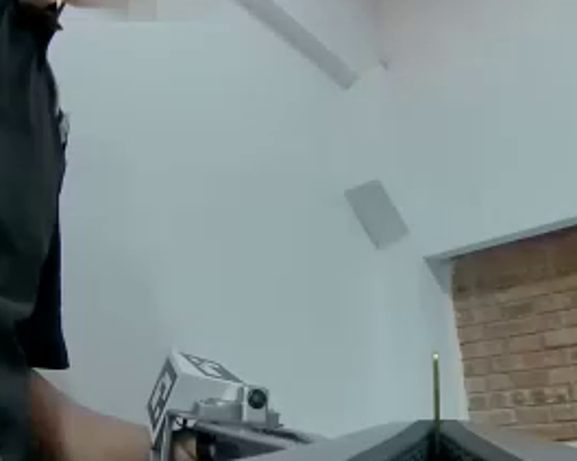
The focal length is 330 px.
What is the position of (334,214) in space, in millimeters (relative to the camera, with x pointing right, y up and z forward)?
(142, 53, 1083)

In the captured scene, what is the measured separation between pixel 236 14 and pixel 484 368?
4.871ft

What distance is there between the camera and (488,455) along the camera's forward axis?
0.063m

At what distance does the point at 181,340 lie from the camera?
72.0 cm

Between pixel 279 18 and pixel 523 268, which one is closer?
pixel 523 268

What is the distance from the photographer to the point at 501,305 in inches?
35.80

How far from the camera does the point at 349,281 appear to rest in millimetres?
1014

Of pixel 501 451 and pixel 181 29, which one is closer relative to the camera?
pixel 501 451

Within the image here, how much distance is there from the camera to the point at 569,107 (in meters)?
0.764

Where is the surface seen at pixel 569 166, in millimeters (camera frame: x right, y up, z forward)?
(782, 222, 722)

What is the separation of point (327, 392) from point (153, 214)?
0.596 m

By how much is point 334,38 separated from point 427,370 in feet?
4.358

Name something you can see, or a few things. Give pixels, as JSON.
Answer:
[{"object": "spoon", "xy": [436, 392]}]

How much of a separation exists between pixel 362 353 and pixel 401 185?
0.597 meters

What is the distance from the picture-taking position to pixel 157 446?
0.847ft

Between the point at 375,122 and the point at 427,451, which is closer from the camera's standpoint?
the point at 427,451

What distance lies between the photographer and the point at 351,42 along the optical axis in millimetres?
1406

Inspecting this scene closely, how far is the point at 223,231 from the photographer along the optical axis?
868 millimetres
